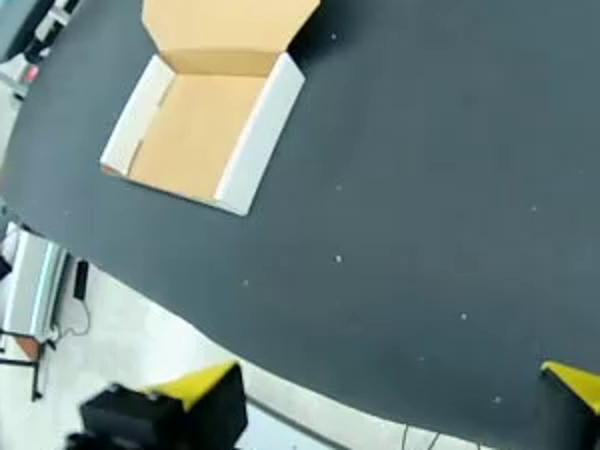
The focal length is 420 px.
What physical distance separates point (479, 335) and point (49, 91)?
0.833m

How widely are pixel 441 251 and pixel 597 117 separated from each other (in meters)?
0.160

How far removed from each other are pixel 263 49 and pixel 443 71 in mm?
163

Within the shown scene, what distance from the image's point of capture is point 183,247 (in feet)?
1.294

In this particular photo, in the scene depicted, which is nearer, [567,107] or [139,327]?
[567,107]

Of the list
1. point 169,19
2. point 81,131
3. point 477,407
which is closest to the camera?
point 477,407

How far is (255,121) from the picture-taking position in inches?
13.58

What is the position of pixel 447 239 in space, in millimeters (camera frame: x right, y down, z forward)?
(102, 10, 281)

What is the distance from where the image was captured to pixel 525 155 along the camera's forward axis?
10.57 inches

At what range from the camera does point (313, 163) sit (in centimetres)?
35.0

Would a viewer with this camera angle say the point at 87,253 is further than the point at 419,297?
Yes

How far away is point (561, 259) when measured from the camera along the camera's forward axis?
239 mm

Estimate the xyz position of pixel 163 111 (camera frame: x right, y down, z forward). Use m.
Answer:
(-0.167, -0.131, 0.468)

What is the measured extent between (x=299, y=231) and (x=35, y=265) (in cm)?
169.4

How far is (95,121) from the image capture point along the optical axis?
0.552 meters

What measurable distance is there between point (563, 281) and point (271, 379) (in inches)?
39.13

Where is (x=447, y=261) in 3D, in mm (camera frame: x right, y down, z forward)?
(101, 26, 277)

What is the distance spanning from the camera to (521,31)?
29.4 cm

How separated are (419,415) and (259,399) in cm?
94.3

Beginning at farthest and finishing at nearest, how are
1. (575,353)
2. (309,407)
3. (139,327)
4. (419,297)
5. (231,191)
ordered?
(139,327), (309,407), (231,191), (419,297), (575,353)

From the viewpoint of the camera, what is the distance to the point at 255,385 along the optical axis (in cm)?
112.8

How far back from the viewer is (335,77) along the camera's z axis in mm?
366
